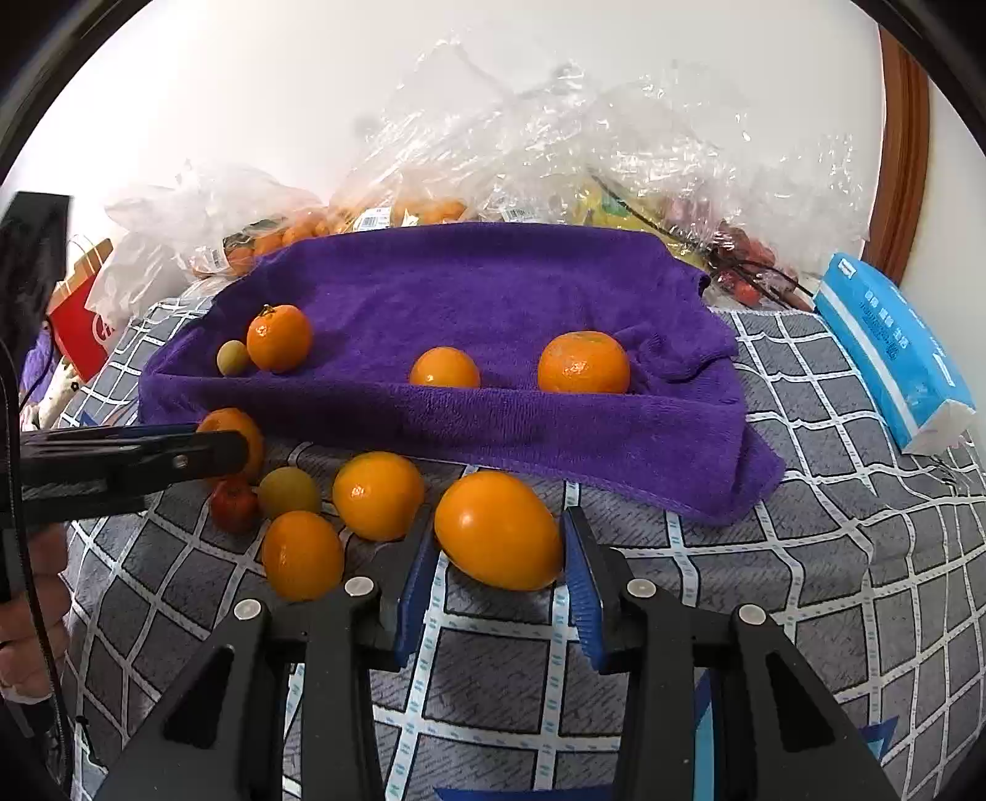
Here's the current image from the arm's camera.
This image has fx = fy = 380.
### Find the true width of the oval orange fruit at x=497, y=530.
[A] 0.042 meters
[B] 0.020 meters
A

### How far away from the viewer does the yellow fruit at x=288, y=491 sit?
[A] 0.060 meters
[B] 0.012 meters
[C] 0.132 meters
[D] 0.027 meters
C

### Is the purple towel or the oval orange fruit at x=497, y=530 the nearer one?
[A] the purple towel
[B] the oval orange fruit
B

